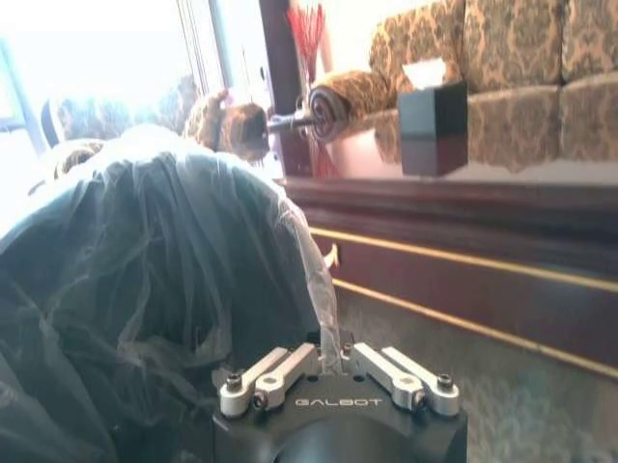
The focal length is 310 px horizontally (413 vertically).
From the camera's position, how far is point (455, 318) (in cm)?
53.4

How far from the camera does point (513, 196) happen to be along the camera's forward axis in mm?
424

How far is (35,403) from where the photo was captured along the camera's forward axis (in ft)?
0.62

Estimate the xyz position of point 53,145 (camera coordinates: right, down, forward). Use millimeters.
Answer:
(-1696, -461, 2058)

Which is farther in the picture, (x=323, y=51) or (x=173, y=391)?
(x=323, y=51)

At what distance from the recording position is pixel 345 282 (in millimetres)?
713

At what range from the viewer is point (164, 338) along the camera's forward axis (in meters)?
0.23

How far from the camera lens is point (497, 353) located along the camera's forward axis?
0.50 metres

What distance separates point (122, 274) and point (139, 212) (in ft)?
0.11

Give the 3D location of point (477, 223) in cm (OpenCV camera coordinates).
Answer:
(24.4, -1.7, 46.3)

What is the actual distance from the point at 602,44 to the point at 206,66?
3.92 m

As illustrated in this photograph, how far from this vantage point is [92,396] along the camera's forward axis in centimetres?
20.8

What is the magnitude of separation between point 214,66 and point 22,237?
441.3cm

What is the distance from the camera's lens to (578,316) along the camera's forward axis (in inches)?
15.85

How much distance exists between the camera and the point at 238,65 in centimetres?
375.8

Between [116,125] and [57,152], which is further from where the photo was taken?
[116,125]

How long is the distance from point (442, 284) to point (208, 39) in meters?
4.34

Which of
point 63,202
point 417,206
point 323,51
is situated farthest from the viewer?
point 323,51

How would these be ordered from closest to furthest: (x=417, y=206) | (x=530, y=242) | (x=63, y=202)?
1. (x=63, y=202)
2. (x=530, y=242)
3. (x=417, y=206)

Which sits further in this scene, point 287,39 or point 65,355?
point 287,39

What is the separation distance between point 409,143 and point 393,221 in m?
0.23

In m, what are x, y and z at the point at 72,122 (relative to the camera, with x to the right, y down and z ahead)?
(-1.497, -0.544, 1.962)

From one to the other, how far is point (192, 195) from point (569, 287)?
1.498 feet
